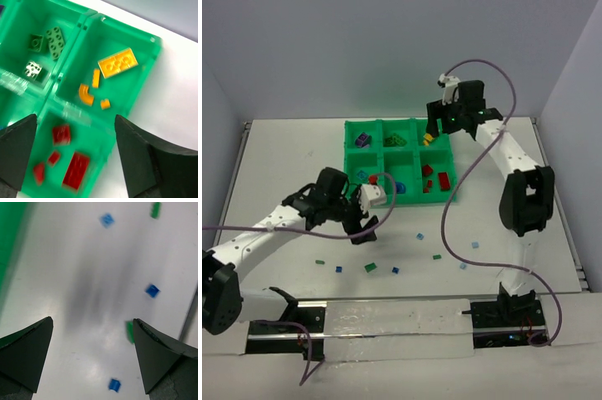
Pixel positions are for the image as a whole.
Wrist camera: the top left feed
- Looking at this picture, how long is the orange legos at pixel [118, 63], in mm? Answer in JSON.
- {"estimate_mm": 64}
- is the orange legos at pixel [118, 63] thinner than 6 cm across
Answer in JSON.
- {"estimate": true}
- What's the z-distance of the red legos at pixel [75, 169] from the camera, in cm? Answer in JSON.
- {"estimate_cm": 29.1}
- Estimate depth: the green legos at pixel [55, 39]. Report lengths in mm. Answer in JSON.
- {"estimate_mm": 321}
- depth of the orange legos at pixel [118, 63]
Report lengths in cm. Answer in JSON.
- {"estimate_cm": 29.4}
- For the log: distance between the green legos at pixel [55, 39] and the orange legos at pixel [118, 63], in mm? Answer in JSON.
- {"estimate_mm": 134}
